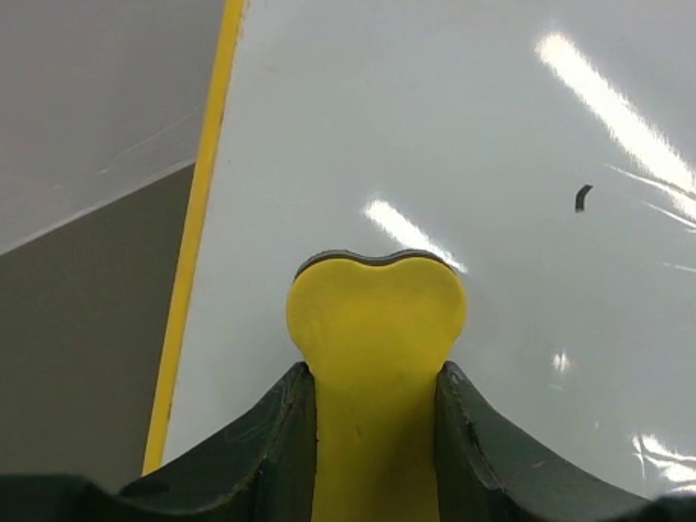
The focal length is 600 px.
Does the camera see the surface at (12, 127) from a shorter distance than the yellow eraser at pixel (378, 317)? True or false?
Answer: false
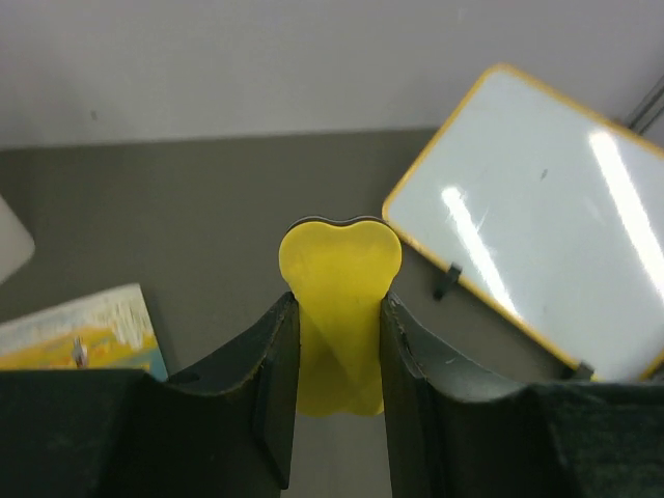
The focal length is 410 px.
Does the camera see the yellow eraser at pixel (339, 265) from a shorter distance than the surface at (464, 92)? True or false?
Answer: true
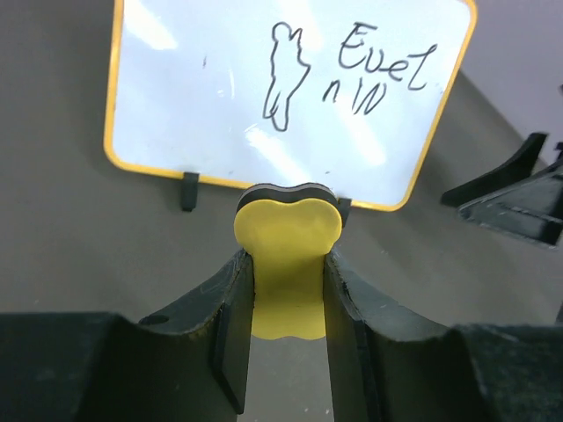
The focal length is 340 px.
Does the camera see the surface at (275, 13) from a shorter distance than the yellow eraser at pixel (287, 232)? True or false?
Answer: false
